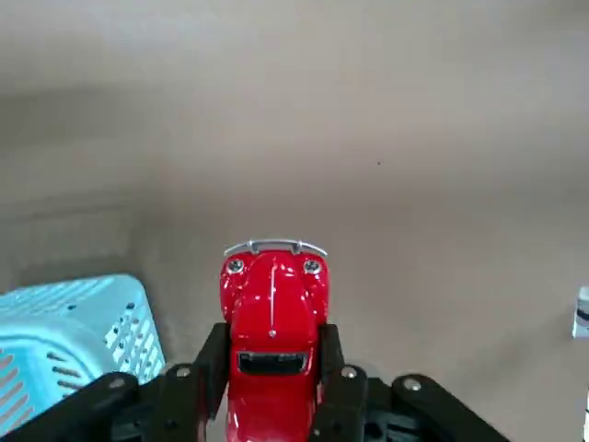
From the camera, how far is the basket near (75, 326)? In mm, please. Digits only.
273
camera to the spot at (336, 236) distance pls
In mm, please. Digits only.
439
Of the spot at (236, 380) and the spot at (216, 314), which sits deeper in the scene?
spot at (216, 314)
Which one is deeper in the image, the car near (273, 305) or the spot at (180, 105)?
spot at (180, 105)
So how far is the basket near (75, 326) from the car near (273, 305)? In mm, please. Digits only.
221
Guess how far the spot at (496, 392) is from the lens. In mm, please. Digits only.
511
Check if the spot at (428, 164) is closer to camera than the spot at (132, 429). (yes/no)
no
